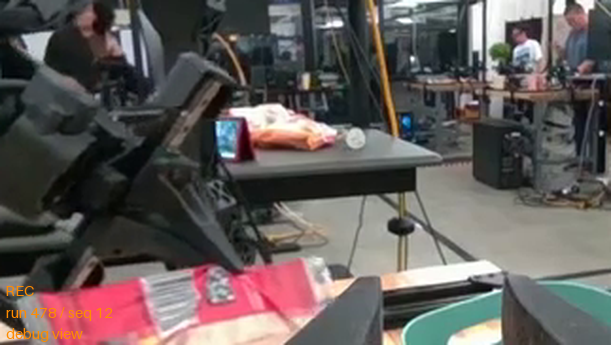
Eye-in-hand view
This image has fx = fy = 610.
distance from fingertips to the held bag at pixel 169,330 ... 9.8 inches
